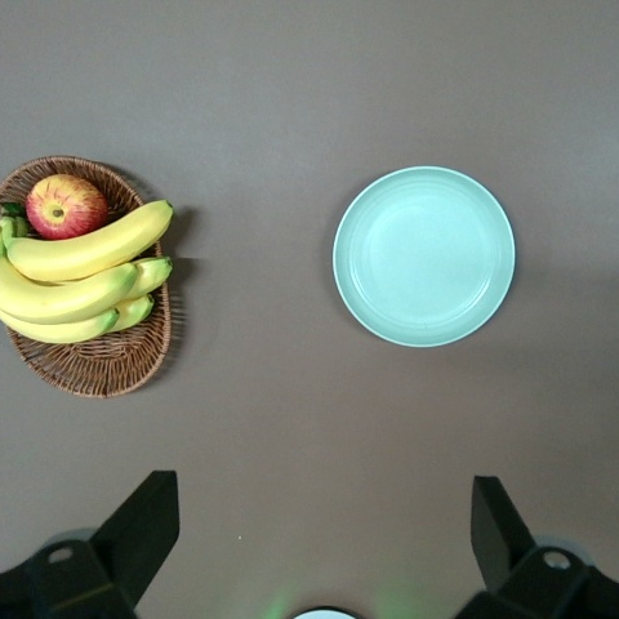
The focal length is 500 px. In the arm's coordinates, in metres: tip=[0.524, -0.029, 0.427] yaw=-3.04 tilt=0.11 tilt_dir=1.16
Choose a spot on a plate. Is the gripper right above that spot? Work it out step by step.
Plate: pixel (424, 255)
Spot straight below the gripper: (367, 303)
Offset right in the picture: about 0.066 m
Offset up in the picture: about 0.053 m
Picture right, in the arm's axes = (cos(yaw), sin(yaw)) = (cos(-3.04), sin(-3.04)) = (-0.995, -0.101)
Picture up, in the arm's axes = (-sin(yaw), cos(yaw)) = (0.101, -0.995)
Move = offset right * picture right + offset up * picture up = 0.066 * (-0.995, -0.101) + 0.053 * (0.101, -0.995) = (-0.060, -0.059) m
Goal = tip + move = (0.524, -0.029) + (-0.060, -0.059) = (0.464, -0.088) m
Distance to move = sqrt((-0.060)^2 + (-0.059)^2) = 0.084 m
Lined up (within 0.02 m)? 0.084 >= 0.02, so no
